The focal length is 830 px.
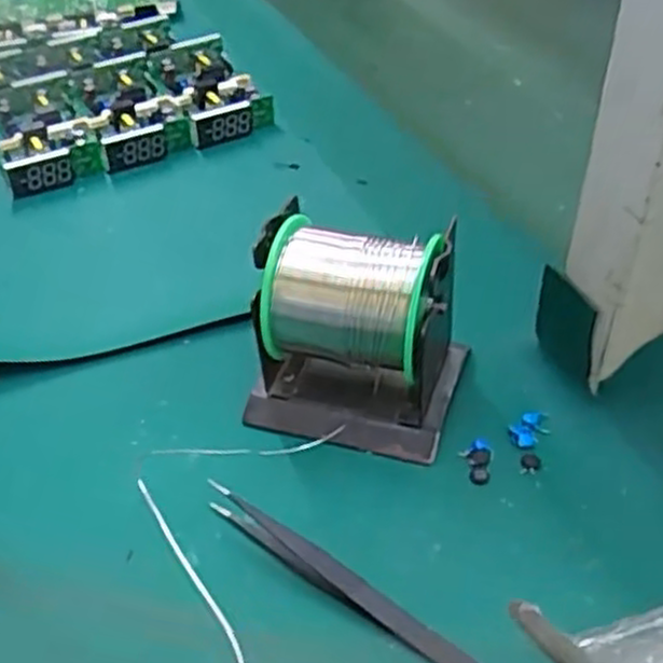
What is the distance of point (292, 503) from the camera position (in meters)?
0.35

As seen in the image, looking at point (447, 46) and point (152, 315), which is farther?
point (447, 46)

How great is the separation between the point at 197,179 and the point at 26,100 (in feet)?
0.63

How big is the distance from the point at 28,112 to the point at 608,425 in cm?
52.2

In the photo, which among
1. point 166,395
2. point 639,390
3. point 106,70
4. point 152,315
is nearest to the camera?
point 639,390

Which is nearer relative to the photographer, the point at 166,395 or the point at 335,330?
the point at 335,330

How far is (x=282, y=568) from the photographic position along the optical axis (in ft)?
1.09

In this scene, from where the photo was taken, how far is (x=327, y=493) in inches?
14.10

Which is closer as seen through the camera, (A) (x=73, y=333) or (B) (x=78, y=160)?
(A) (x=73, y=333)

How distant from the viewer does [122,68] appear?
70.4 cm

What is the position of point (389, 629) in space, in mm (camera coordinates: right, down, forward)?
(22, 112, 308)

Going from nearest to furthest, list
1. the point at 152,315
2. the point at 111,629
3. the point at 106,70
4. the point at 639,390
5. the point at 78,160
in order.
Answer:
the point at 111,629, the point at 639,390, the point at 152,315, the point at 78,160, the point at 106,70

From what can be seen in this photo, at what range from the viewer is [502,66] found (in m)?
0.71

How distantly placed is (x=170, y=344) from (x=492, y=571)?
8.51 inches

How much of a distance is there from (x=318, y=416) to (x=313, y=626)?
107mm

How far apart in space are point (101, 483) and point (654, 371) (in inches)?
10.01

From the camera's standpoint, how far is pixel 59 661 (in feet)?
1.08

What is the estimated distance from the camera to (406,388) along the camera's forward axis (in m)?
0.40

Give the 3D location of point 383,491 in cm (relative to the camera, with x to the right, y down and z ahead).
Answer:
(2.3, 7.0, 36.0)

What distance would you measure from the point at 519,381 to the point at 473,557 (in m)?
0.11

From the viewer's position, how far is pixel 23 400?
42.8 cm

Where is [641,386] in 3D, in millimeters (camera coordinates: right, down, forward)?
(136, 24, 369)

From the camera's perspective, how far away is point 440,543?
0.34 metres
